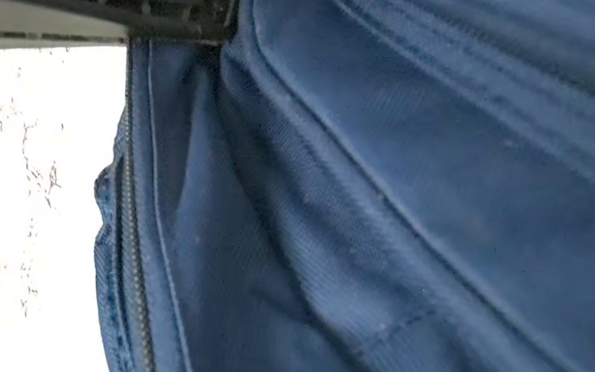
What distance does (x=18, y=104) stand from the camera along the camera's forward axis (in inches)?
10.32

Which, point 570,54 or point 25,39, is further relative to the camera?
point 25,39

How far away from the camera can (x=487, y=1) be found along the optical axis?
0.10m

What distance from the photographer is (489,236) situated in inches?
3.53

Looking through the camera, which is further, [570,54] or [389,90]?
[389,90]

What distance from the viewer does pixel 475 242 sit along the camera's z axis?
9.0cm

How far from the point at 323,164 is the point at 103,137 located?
0.14 metres

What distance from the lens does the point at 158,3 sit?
0.458 ft

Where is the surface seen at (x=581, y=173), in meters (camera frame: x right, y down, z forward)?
(0.041, -0.001, 0.093)

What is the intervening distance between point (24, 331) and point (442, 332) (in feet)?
0.54

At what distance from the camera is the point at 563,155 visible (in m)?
0.10

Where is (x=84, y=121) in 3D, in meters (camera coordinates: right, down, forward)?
(-0.099, -0.029, 0.230)

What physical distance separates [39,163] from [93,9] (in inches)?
5.16

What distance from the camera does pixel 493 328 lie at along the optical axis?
8.4 cm

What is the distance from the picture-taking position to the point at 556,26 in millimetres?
96

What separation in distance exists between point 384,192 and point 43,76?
0.752ft

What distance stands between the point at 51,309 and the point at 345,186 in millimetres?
136

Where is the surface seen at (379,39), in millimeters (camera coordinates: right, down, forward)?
(16, -29, 127)

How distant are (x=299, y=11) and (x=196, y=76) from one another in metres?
0.03

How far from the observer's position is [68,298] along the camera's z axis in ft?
0.60
